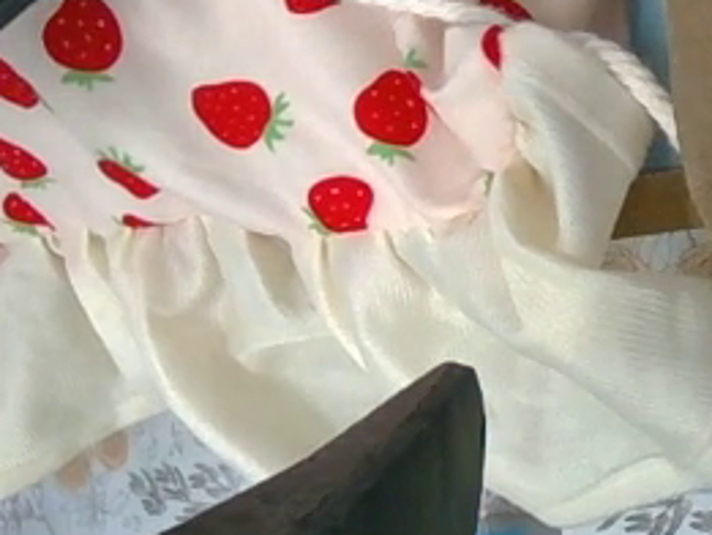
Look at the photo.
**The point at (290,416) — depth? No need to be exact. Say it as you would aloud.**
Thirty-two centimetres.

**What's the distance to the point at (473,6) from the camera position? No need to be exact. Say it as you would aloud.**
Twenty-four centimetres.

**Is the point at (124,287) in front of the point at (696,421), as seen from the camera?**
No.

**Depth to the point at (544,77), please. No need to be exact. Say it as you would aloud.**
Twenty-two centimetres.

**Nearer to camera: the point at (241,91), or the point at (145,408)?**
The point at (241,91).

